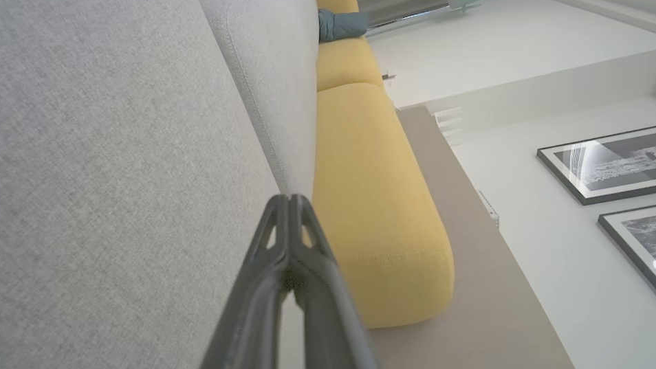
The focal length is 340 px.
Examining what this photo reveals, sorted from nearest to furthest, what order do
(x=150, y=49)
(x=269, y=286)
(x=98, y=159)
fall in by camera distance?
(x=269, y=286)
(x=98, y=159)
(x=150, y=49)

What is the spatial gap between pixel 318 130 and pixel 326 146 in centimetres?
13.8

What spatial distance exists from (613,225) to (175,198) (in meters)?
1.678

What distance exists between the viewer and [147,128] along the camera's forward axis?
0.206 metres

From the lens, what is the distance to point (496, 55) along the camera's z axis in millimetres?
2277

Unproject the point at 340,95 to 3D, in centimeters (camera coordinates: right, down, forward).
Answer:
(5.6, -41.8, 159.0)

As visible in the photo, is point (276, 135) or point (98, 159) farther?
point (276, 135)

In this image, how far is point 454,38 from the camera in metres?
2.728

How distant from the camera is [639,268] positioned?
1262 millimetres

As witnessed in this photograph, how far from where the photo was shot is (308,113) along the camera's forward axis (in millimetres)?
1019

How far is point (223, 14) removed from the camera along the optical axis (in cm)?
55.0

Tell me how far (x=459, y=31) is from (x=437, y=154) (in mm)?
1740

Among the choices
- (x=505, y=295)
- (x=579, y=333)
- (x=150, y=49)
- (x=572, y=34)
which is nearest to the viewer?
(x=150, y=49)

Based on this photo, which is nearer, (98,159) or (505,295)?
(98,159)

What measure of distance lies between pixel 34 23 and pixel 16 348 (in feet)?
0.473

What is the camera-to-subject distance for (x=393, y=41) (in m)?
3.029

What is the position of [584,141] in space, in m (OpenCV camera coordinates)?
(1.282, -0.216, 1.804)

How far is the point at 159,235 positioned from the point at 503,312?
3.294ft

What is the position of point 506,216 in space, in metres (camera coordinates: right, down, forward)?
(0.781, 0.142, 1.581)

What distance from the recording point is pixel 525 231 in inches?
58.89

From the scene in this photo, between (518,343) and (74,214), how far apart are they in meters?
1.026

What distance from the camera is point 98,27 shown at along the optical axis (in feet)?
0.587

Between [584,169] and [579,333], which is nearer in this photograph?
[579,333]
